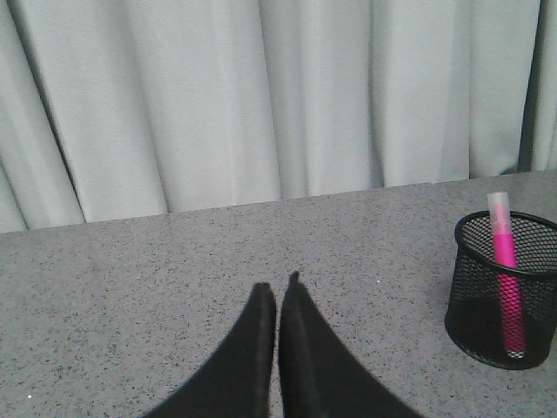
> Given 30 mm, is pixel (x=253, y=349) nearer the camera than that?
No
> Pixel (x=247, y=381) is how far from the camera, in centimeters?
6.9 cm
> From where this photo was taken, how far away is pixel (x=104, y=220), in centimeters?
57.9 cm
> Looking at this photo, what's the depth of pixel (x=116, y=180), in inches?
21.8 in
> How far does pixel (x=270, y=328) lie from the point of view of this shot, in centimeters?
8.7 cm
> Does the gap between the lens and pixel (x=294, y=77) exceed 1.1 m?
No
